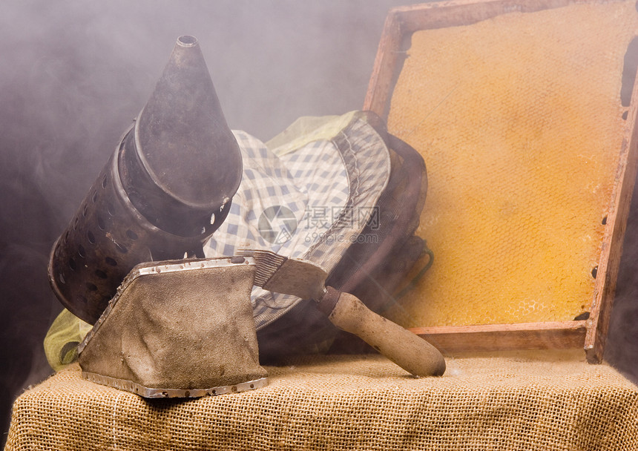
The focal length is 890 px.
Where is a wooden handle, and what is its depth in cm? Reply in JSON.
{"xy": [385, 336], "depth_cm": 75.5}
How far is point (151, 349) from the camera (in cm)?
68.3
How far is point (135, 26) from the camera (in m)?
1.120
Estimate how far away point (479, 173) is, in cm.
97.3
